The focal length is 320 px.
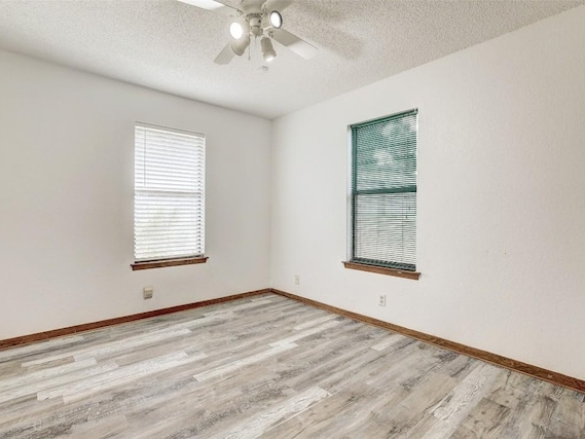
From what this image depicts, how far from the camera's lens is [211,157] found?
4076 millimetres

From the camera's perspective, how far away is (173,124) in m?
3.73

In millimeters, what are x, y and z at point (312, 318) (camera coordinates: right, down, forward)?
(220, 1130, 3630)

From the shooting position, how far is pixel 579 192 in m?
2.22

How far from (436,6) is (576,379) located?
273 centimetres

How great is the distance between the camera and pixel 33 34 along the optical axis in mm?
2443

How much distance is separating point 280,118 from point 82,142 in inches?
101

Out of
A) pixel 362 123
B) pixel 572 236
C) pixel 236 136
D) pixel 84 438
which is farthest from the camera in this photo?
pixel 236 136

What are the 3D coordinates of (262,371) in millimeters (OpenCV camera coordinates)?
(-230, 1160, 2407)

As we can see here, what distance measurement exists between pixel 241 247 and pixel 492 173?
10.1 ft

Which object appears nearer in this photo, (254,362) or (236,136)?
(254,362)

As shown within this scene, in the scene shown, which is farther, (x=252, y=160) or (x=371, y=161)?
(x=252, y=160)

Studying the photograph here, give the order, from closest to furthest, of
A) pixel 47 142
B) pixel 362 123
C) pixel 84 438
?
pixel 84 438, pixel 47 142, pixel 362 123

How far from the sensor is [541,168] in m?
2.38

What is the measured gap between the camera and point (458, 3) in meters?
2.15

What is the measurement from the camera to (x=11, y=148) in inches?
107

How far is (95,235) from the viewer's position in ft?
10.4

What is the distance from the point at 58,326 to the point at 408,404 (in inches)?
123

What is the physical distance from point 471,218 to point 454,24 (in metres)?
1.52

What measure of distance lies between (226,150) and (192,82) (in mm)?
1036

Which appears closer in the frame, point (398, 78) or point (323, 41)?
point (323, 41)

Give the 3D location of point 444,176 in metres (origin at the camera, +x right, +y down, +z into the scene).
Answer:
(1.37, -0.39, 2.90)

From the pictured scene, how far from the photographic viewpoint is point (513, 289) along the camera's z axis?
2506 millimetres
